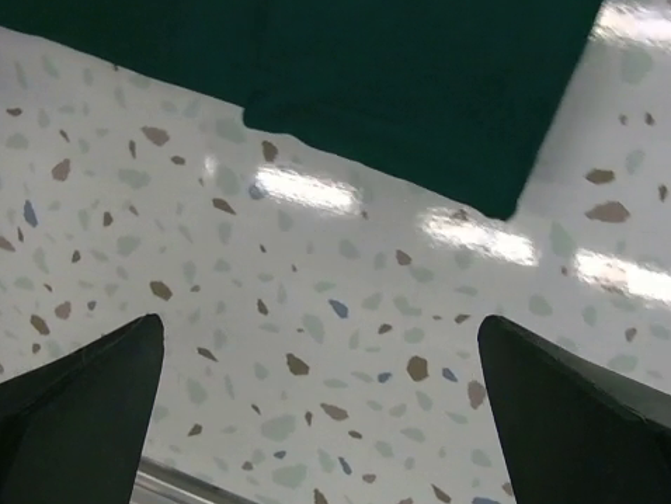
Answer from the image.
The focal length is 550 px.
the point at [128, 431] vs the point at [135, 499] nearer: The point at [128, 431]
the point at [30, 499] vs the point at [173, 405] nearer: The point at [30, 499]
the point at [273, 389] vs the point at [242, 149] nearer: The point at [242, 149]
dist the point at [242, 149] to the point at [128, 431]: 0.25 m
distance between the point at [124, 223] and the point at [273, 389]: 0.16 m
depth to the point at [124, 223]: 0.40 m
